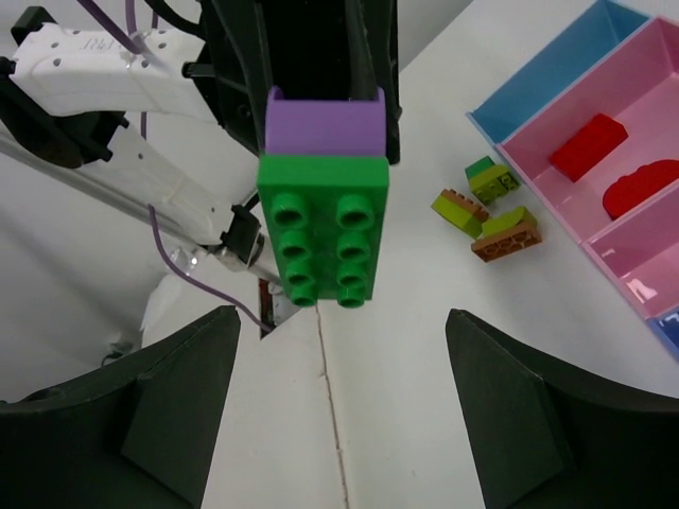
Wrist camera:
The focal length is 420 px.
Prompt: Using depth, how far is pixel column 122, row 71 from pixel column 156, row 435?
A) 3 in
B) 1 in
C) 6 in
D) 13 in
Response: D) 13 in

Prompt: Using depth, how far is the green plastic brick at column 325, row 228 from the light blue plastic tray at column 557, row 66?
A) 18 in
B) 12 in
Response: A) 18 in

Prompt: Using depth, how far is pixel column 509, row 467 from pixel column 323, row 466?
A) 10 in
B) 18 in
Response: B) 18 in

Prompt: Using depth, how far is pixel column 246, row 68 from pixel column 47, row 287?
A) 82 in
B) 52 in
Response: B) 52 in

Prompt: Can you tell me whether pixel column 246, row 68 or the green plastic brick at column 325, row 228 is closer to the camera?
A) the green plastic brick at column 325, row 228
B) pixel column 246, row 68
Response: A) the green plastic brick at column 325, row 228

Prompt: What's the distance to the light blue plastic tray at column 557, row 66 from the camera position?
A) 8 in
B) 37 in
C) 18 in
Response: C) 18 in

